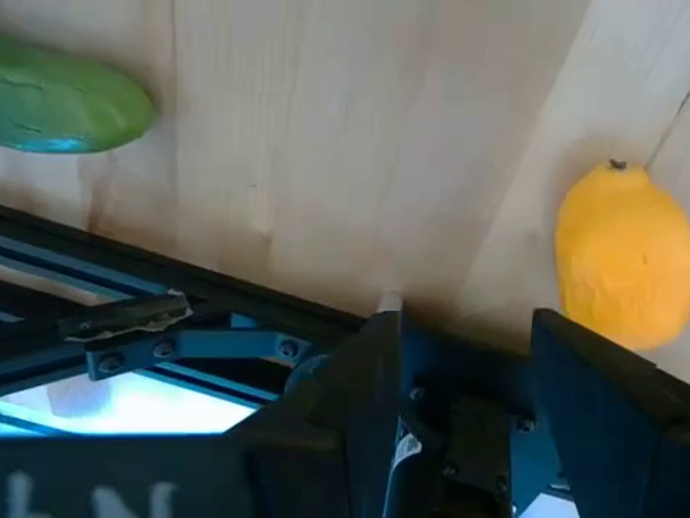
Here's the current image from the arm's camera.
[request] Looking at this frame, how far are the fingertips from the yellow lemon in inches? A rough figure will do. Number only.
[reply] 3
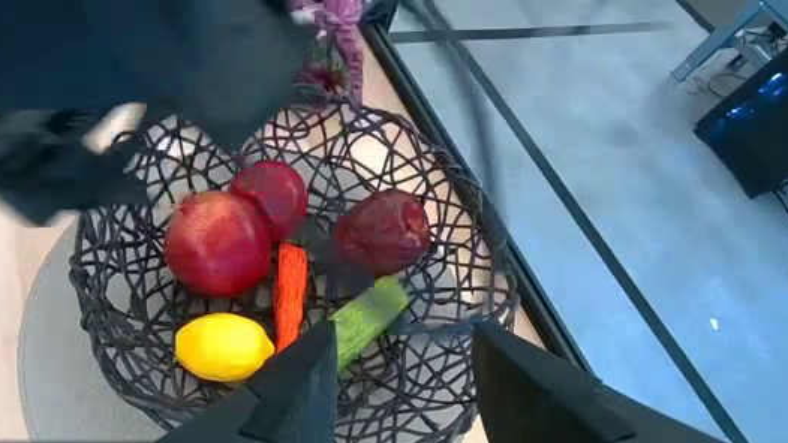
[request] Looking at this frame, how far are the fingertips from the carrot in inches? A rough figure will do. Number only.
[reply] 11
